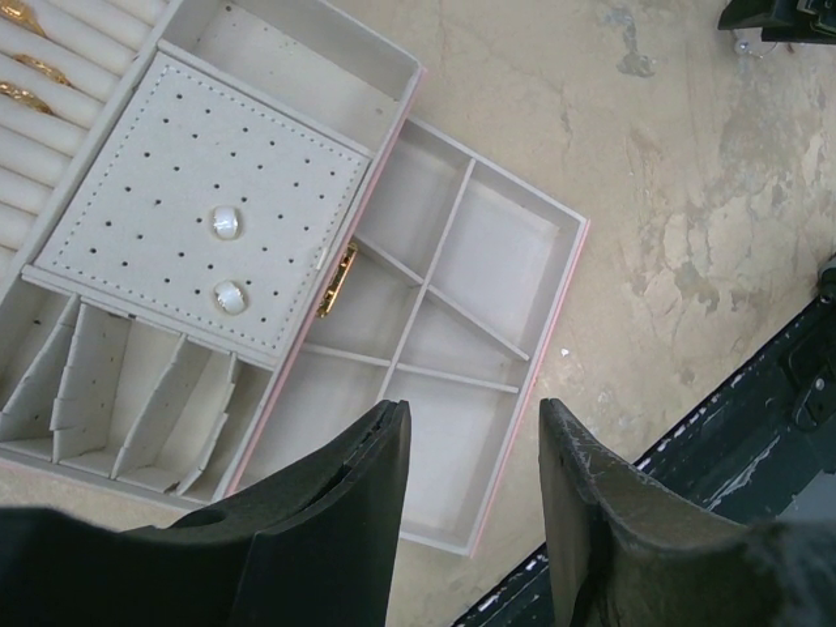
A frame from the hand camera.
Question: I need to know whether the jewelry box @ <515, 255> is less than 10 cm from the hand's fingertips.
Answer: No.

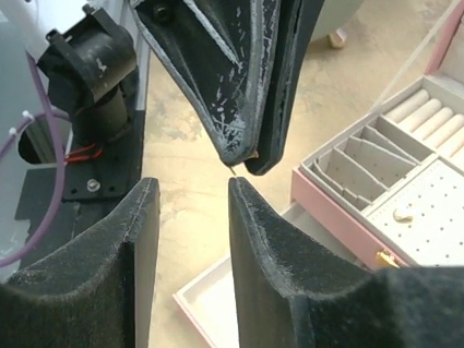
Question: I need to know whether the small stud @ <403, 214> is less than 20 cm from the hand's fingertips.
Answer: No.

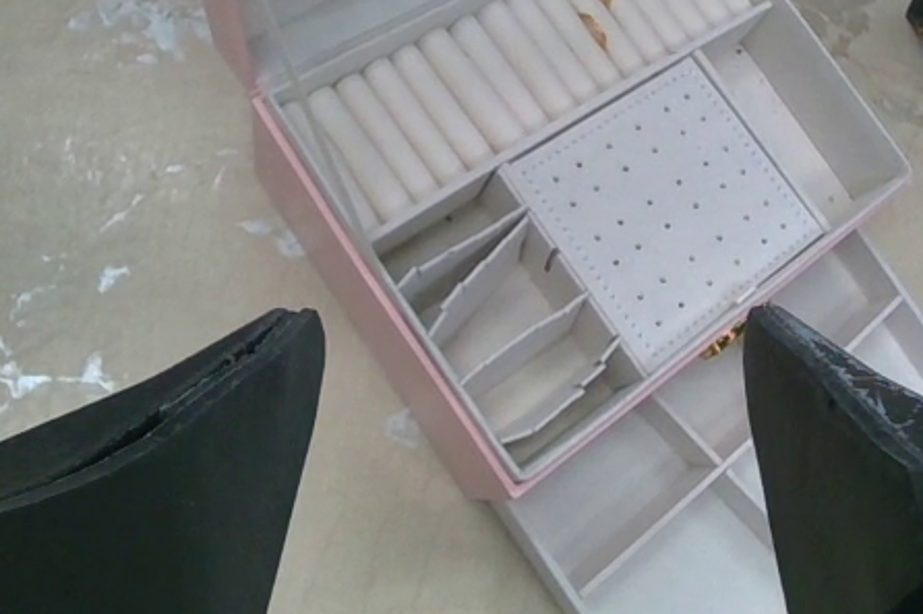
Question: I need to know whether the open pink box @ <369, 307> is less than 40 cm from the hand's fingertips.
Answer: Yes.

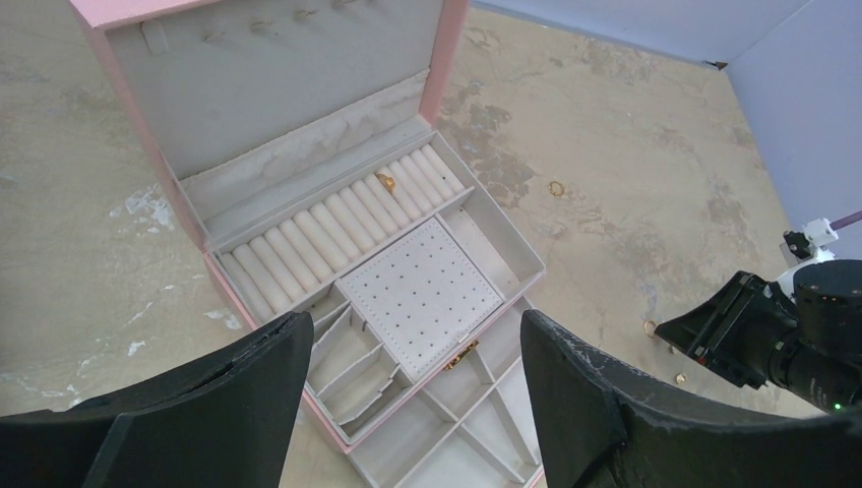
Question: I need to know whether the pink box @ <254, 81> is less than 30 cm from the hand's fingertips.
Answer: Yes.

